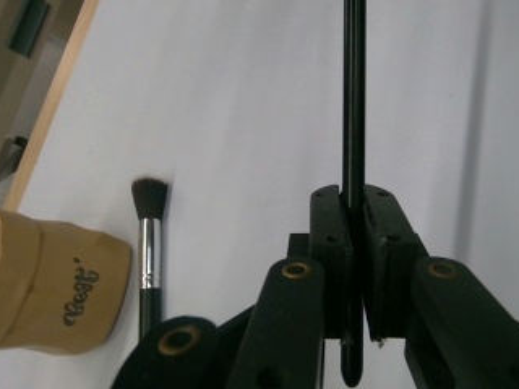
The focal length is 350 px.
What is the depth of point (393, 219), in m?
0.084
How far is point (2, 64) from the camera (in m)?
1.139
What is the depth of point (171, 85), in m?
0.279
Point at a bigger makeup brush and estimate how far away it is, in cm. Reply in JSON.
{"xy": [150, 188], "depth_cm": 23.4}
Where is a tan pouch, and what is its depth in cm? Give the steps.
Position in the image: (49, 266)
Opposite edges: (47, 352), (50, 222)
Size in pixels = √((50 - 47)² + (352 - 222)²) = 130 px
Real size ≈ 7.6 cm
Depth = focal length · real size / size in pixels = 350 · 7.6 / 130 = 20.5 cm
